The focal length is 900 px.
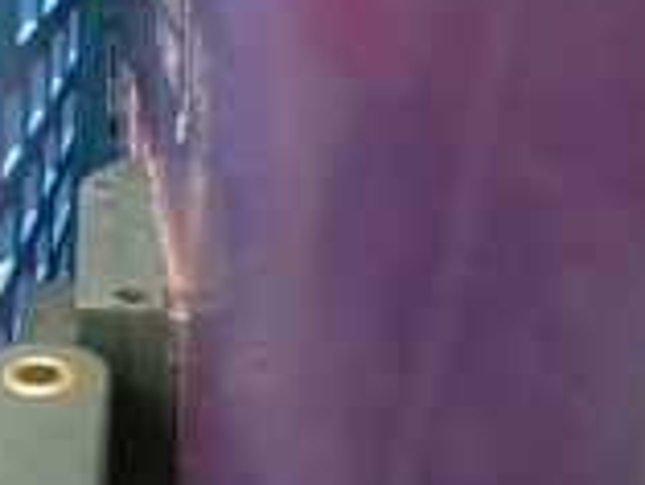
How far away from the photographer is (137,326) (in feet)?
0.30

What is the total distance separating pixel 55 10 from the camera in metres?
0.15

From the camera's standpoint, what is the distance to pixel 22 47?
4.73 inches

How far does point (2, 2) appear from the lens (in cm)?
11.2

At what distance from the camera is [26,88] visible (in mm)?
129

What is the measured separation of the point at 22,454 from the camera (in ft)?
0.23
